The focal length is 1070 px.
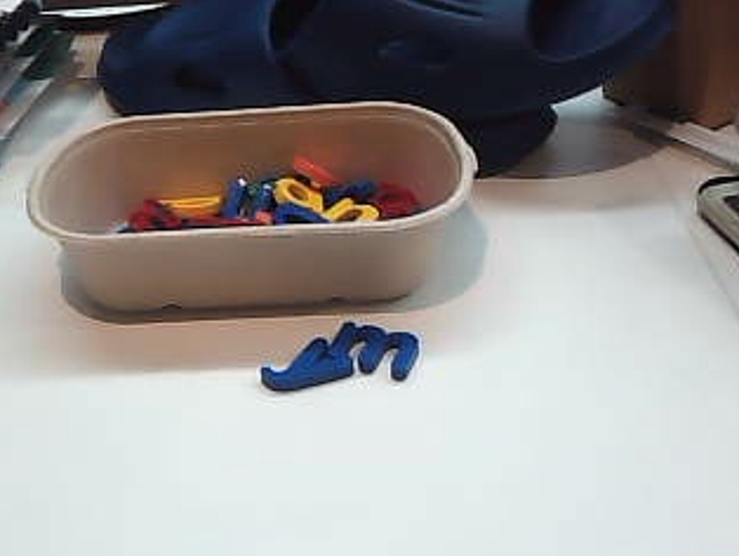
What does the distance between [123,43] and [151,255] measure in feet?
0.809

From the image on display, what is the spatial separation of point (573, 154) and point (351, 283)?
0.177 m

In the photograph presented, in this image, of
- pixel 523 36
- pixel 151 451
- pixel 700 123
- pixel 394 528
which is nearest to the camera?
pixel 394 528

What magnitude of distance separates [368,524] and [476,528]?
35 mm

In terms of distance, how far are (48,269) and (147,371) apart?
0.099 meters

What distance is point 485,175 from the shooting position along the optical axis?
1.799 ft

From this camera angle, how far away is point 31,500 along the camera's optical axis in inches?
14.47

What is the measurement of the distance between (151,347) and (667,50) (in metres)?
0.313

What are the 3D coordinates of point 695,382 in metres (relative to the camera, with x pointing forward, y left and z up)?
(0.413, -0.120, -0.039)

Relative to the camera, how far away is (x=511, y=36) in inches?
19.66

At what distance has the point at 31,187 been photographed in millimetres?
454

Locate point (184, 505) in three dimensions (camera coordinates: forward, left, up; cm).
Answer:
(36.5, 6.3, -7.8)

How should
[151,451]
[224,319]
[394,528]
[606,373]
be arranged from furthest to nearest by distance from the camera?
1. [224,319]
2. [606,373]
3. [151,451]
4. [394,528]

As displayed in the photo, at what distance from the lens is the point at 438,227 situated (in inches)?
17.10

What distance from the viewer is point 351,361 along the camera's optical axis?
424mm

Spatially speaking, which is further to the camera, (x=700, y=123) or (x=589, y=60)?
(x=700, y=123)

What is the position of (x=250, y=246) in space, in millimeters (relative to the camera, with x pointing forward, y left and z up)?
(423, 47, 13)

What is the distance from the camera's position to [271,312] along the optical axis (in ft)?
1.497

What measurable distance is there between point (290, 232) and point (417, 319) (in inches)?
2.75

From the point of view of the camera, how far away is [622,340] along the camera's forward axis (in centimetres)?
43.6

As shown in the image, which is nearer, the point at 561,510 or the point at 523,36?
the point at 561,510

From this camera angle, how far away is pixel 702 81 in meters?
0.563

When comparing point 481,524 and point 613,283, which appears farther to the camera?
point 613,283
